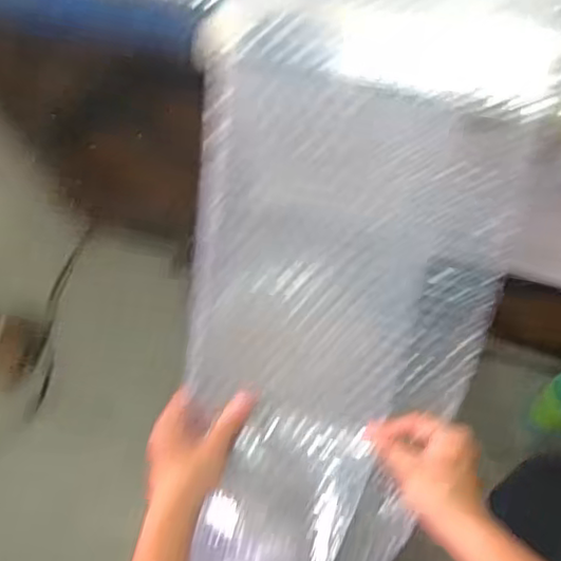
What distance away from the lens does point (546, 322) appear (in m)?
0.930

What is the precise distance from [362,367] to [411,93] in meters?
0.211

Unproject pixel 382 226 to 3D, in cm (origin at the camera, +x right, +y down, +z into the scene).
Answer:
(7.9, -3.9, 52.2)

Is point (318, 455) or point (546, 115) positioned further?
point (318, 455)

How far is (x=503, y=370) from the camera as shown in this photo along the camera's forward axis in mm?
1268

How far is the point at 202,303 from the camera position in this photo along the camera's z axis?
57.0cm

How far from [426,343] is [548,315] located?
1.560ft

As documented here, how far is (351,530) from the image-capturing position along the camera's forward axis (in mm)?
536

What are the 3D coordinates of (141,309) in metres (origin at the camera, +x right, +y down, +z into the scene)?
(-0.257, 0.062, 1.384)

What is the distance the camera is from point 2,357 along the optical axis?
1281 millimetres

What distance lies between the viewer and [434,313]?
1.700 ft

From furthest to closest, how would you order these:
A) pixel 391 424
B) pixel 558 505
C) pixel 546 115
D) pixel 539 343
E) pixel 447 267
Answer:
pixel 539 343
pixel 558 505
pixel 391 424
pixel 447 267
pixel 546 115

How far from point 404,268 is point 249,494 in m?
0.241

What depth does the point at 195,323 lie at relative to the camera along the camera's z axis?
1.891 ft

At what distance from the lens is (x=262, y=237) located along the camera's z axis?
548 millimetres

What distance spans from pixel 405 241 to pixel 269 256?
10.7 centimetres

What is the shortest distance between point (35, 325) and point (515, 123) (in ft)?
3.472

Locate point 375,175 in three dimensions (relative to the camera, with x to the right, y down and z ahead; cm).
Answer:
(7.2, -7.4, 51.3)

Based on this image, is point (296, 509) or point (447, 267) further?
point (296, 509)

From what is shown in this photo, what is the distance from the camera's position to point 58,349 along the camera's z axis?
4.385 feet

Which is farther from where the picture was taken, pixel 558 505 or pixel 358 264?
pixel 558 505

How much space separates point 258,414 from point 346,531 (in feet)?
0.406

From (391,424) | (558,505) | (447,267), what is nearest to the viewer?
(447,267)
